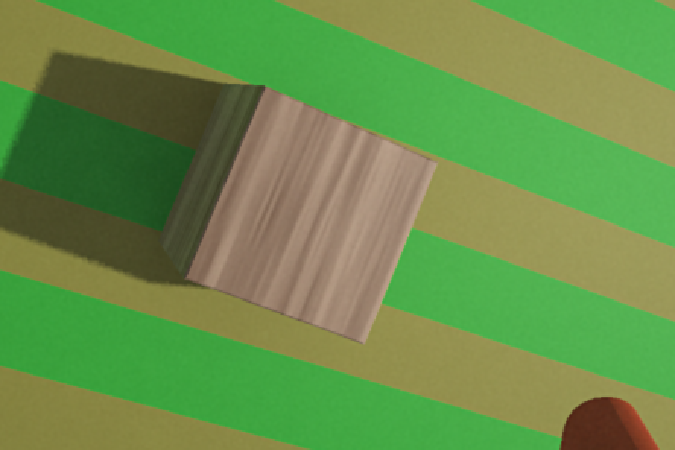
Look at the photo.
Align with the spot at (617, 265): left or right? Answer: For the spot at (617, 265), it's right.
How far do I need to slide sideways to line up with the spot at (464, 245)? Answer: Looks like 7.2 cm to the right.
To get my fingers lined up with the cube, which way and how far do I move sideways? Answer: My estimate is 1.0 cm to the right.
